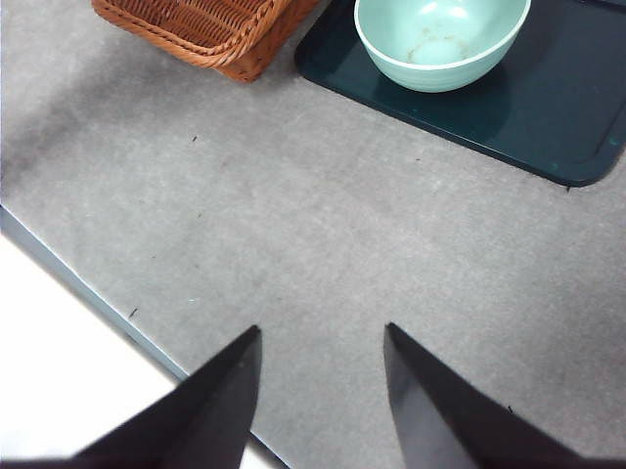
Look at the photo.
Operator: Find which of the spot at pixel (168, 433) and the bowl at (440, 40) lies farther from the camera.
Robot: bowl at (440, 40)
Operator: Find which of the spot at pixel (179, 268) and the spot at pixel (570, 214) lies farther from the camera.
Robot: spot at pixel (179, 268)
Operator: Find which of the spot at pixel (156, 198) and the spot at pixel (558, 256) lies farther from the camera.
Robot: spot at pixel (156, 198)
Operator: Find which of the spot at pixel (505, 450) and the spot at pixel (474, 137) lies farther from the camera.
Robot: spot at pixel (474, 137)
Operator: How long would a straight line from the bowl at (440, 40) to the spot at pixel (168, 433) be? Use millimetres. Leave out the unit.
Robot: 370
